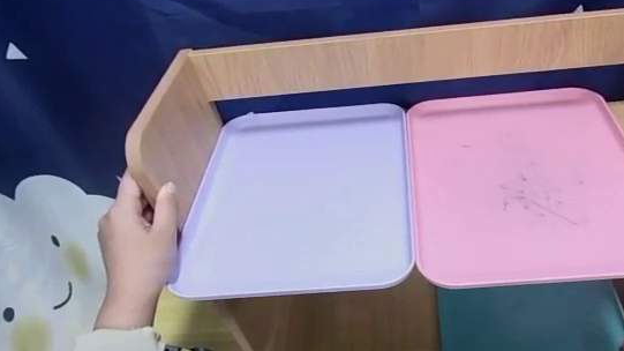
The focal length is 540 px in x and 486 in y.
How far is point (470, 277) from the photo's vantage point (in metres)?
0.423

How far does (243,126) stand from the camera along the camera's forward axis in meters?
0.669

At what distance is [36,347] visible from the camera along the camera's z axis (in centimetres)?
66.6

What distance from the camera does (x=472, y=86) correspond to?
2.014 ft

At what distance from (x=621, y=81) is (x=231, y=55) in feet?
1.396

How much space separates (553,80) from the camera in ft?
1.931

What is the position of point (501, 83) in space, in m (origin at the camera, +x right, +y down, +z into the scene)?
(0.214, -0.116, 0.604)

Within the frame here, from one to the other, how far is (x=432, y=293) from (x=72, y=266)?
1.567ft

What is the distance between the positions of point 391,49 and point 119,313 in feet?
1.243

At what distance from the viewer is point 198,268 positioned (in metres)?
0.494

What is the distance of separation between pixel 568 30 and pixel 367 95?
0.758 ft

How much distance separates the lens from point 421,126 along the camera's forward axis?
0.610 meters

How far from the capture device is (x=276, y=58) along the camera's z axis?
1.956 feet

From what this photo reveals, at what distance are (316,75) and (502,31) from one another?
199mm

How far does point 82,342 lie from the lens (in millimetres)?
413

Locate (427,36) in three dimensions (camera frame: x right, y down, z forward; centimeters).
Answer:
(12.0, -15.7, 56.2)

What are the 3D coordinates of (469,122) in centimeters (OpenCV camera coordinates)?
(17.7, -6.8, 60.3)
